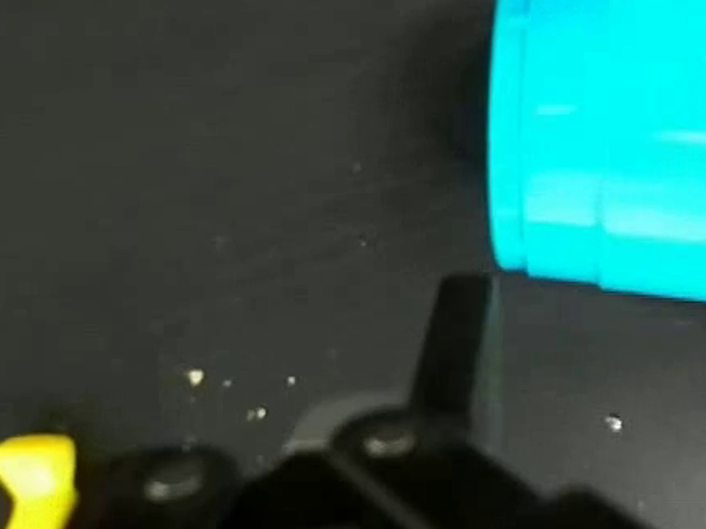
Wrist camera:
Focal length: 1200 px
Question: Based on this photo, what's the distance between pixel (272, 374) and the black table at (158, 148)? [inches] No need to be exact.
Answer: 2 inches

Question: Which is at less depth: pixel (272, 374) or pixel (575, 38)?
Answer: Pixel (575, 38)

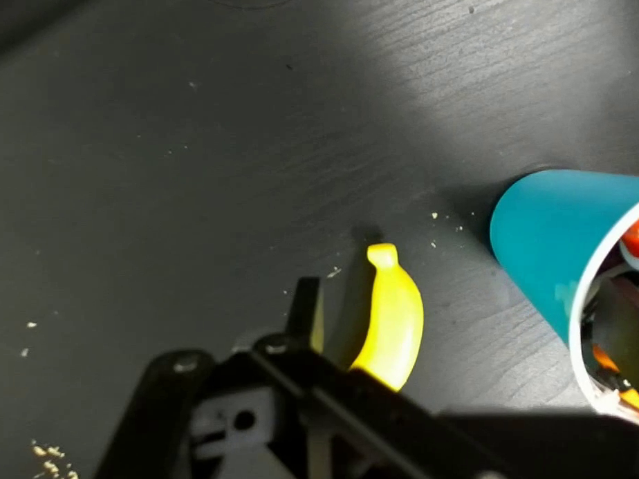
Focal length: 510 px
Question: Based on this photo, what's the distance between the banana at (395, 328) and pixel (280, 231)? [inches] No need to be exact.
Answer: 3 inches

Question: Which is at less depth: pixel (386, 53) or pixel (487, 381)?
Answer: Pixel (386, 53)

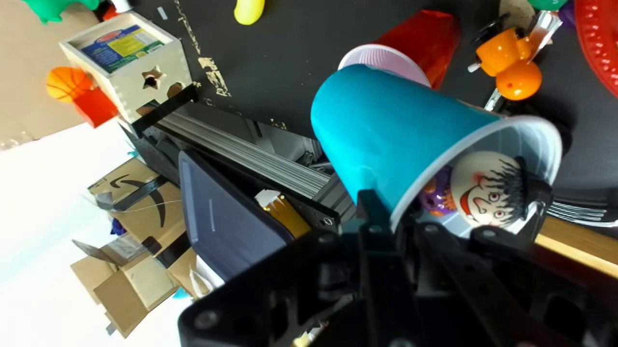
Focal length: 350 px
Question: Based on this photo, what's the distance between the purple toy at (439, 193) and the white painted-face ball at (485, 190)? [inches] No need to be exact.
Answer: 1 inch

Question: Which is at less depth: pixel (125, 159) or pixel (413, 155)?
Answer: Pixel (413, 155)

